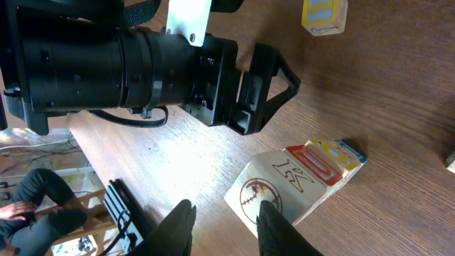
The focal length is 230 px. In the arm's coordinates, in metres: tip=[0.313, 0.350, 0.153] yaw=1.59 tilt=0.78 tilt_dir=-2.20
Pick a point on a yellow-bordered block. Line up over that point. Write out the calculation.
Yellow-bordered block: at (324, 13)
Going straight down, the gripper lands at: (330, 164)
Offset right in the picture: about 0.004 m
Offset up in the picture: about 0.135 m
Picture right, in the arm's axes = (cos(yaw), sin(yaw)) = (cos(1.59), sin(1.59)) = (-0.019, 1.000)
Picture up, in the arm's axes = (-sin(yaw), cos(yaw)) = (-1.000, -0.019)
Move = offset right * picture right + offset up * picture up = 0.004 * (-0.019, 1.000) + 0.135 * (-1.000, -0.019) = (-0.135, 0.001) m
New position = tip + move = (0.313, 0.350) + (-0.135, 0.001) = (0.178, 0.351) m
Distance to move = sqrt((-0.135)^2 + 0.001^2) = 0.135 m
Lined up to begin with (within 0.02 m)? 0.135 >= 0.02, so no
